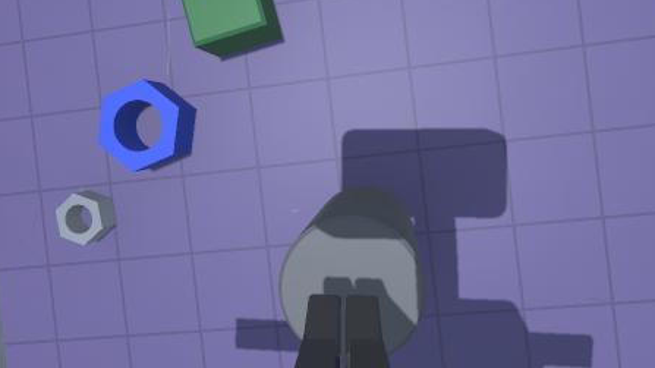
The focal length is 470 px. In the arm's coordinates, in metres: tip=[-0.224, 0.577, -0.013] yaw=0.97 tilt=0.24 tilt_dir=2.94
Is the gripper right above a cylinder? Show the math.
Cylinder: at (358, 264)
Spot straight below the gripper: (349, 286)
Offset right in the picture ≈ 0.003 m
Offset up in the picture ≈ 0.007 m
Picture right, in the arm's axes = (cos(yaw), sin(yaw)) = (cos(0.97), sin(0.97)) = (0.565, 0.825)
Picture up, in the arm's axes = (-sin(yaw), cos(yaw)) = (-0.825, 0.565)
Move = offset right * picture right + offset up * picture up = 0.003 * (0.565, 0.825) + 0.007 * (-0.825, 0.565) = (-0.004, 0.006) m
Target = tip + move = (-0.224, 0.577) + (-0.004, 0.006) = (-0.228, 0.583) m
Length of the move = sqrt((-0.004)^2 + 0.006^2) = 0.007 m
Lined up (within 0.02 m)? 0.007 < 0.02, so yes
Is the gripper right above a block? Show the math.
Block: at (227, 5)
Spot straight below the gripper: (349, 286)
Offset right in the picture ≈ -0.048 m
Offset up in the picture ≈ 0.086 m
Picture right, in the arm's axes = (cos(yaw), sin(yaw)) = (cos(0.97), sin(0.97)) = (0.565, 0.825)
Picture up, in the arm's axes = (-sin(yaw), cos(yaw)) = (-0.825, 0.565)
Move = offset right * picture right + offset up * picture up = -0.048 * (0.565, 0.825) + 0.086 * (-0.825, 0.565) = (-0.098, 0.009) m
Target = tip + move = (-0.224, 0.577) + (-0.098, 0.009) = (-0.322, 0.586) m
Length of the move = sqrt((-0.098)^2 + 0.009^2) = 0.098 m
Lined up (within 0.02 m)? 0.098 >= 0.02, so no
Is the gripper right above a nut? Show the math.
Nut: at (126, 132)
Spot straight below the gripper: (349, 286)
Offset right in the picture ≈ -0.098 m
Offset up in the picture ≈ 0.039 m
Picture right, in the arm's axes = (cos(yaw), sin(yaw)) = (cos(0.97), sin(0.97)) = (0.565, 0.825)
Picture up, in the arm's axes = (-sin(yaw), cos(yaw)) = (-0.825, 0.565)
Move = offset right * picture right + offset up * picture up = -0.098 * (0.565, 0.825) + 0.039 * (-0.825, 0.565) = (-0.088, -0.059) m
Target = tip + move = (-0.224, 0.577) + (-0.088, -0.059) = (-0.312, 0.518) m
Length of the move = sqrt((-0.088)^2 + (-0.059)^2) = 0.106 m
Lined up (within 0.02 m)? 0.106 >= 0.02, so no
